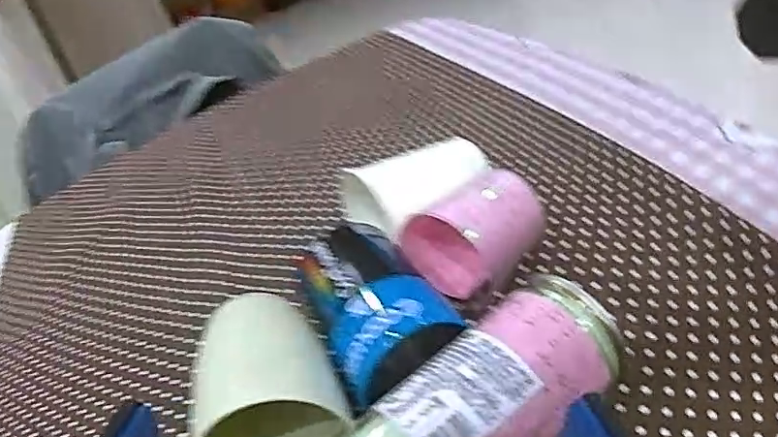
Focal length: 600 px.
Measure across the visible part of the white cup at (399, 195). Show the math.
True span: about 10.2 cm
Edge pixels: (343, 212), (487, 170)
Apparent span = sqrt((487 - 343)^2 + (212 - 170)^2) = 150 px
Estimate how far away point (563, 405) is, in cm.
22.6
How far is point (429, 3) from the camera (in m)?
3.28
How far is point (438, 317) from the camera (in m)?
0.28
